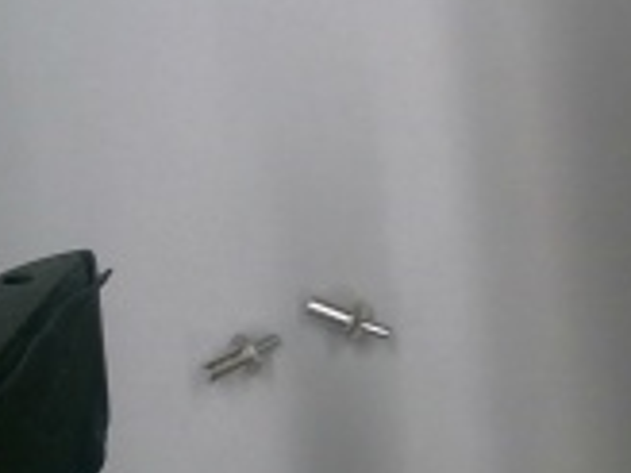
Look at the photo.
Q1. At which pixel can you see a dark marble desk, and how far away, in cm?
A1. dark marble desk not found

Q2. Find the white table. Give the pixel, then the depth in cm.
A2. (594, 74), 17.3 cm

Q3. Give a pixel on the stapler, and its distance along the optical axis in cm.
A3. not in frame

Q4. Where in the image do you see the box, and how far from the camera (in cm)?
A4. not in view

